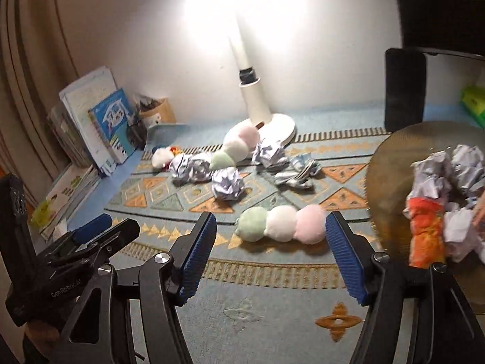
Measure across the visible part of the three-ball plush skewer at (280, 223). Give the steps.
True size ≈ 4.3 cm
Opposite edges: (280, 205), (280, 242)
Size in the image = 242 - 205 = 37 px
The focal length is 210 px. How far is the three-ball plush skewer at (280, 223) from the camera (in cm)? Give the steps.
Depth = focal length × true size / size in the image = 210 × 4.3 / 37 = 24.4 cm
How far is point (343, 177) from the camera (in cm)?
29.8
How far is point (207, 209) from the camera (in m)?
0.31
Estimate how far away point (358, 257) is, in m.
0.07
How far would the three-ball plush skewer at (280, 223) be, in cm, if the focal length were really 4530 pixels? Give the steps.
Depth = focal length × true size / size in the image = 4530 × 4.3 / 37 = 526.5 cm
